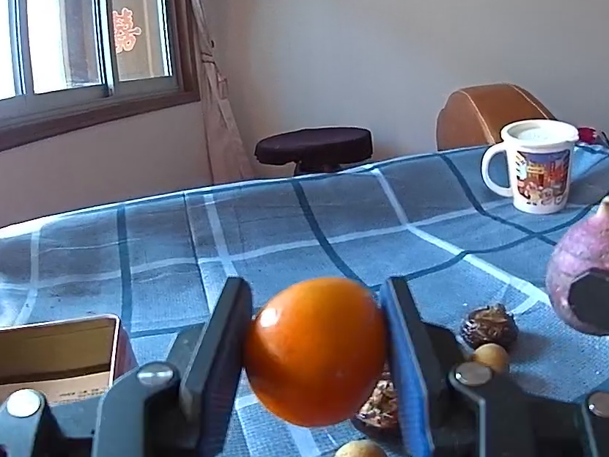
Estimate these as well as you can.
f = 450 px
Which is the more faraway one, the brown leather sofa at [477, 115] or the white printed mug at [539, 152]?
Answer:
brown leather sofa
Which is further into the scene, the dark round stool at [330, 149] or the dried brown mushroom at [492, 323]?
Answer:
dark round stool
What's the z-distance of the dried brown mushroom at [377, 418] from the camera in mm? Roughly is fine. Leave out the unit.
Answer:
202
